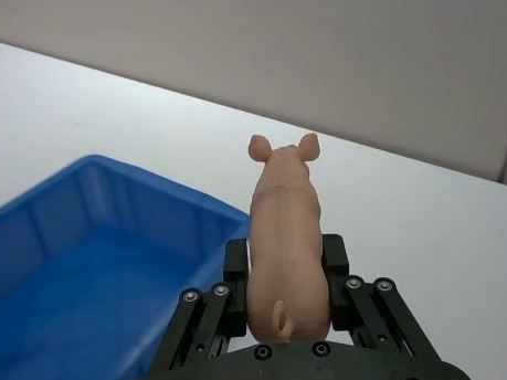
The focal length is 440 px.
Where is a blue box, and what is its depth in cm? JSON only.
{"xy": [49, 299], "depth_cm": 33.8}
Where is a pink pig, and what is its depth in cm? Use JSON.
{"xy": [287, 289], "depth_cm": 14.1}
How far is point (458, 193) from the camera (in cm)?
45.9
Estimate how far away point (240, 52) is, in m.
0.568
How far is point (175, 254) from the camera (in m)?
0.378
